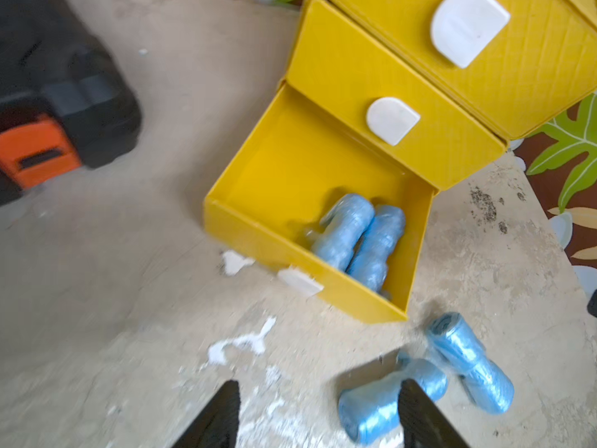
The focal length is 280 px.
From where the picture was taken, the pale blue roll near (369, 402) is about 0.231m away.
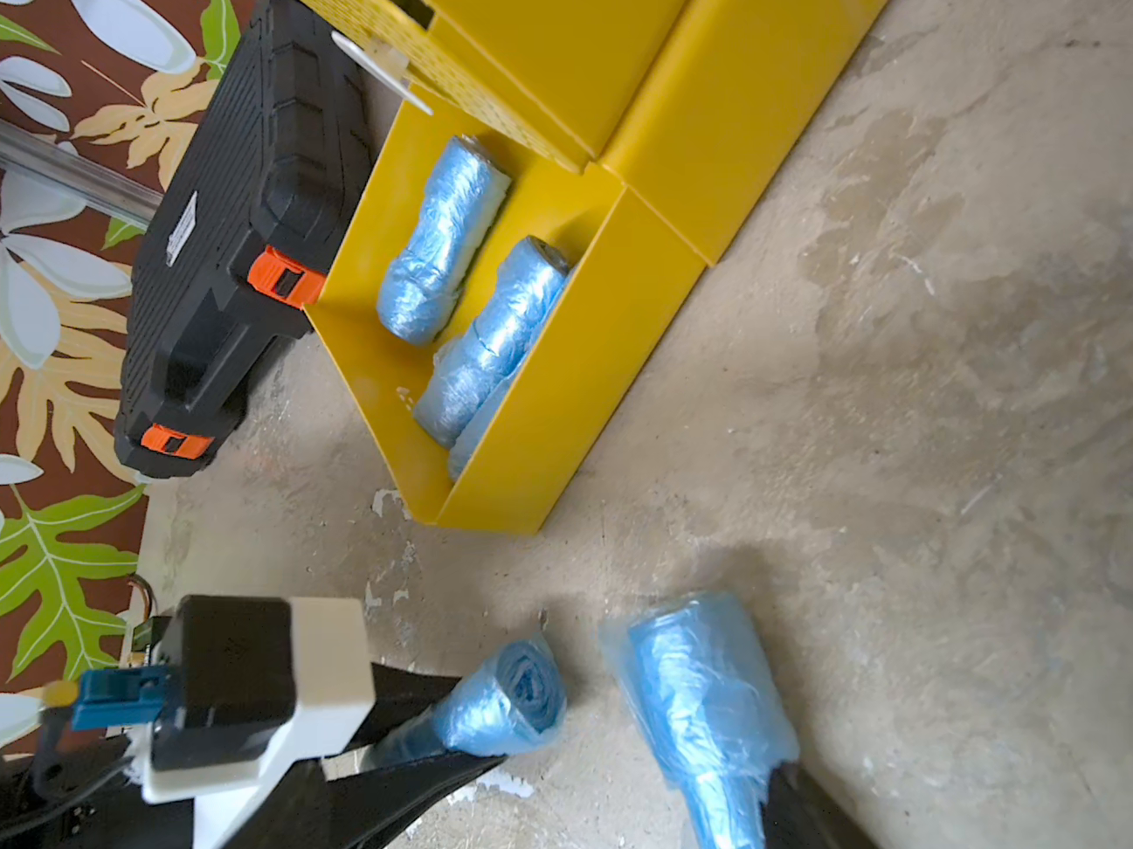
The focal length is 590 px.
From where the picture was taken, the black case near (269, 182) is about 0.388m away.
